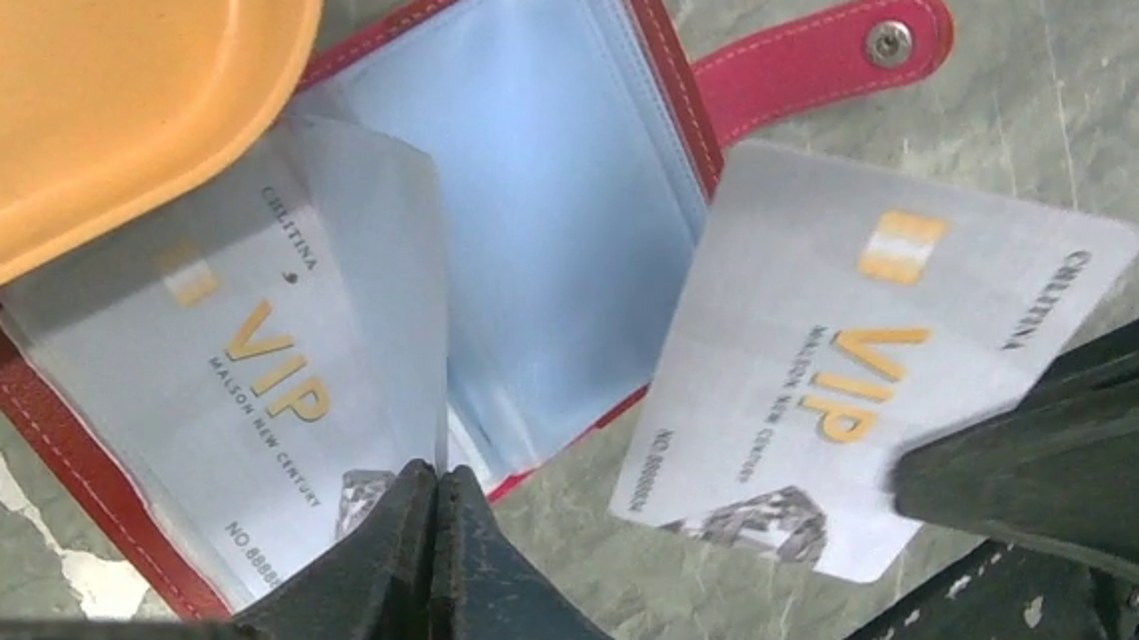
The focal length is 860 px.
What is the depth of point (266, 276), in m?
0.169
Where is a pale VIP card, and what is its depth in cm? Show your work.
Position in the image: (886, 302)
Edge pixels: (679, 305), (999, 412)
Size in the image = √((999 − 679)² + (412 − 305)²) = 337 px
Actual size ≈ 5.2 cm
Distance from the camera = focal length × actual size ÷ size in the image = 860 × 5.2 ÷ 337 = 13.3 cm
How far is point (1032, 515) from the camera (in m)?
0.135
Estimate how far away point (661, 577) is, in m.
0.232
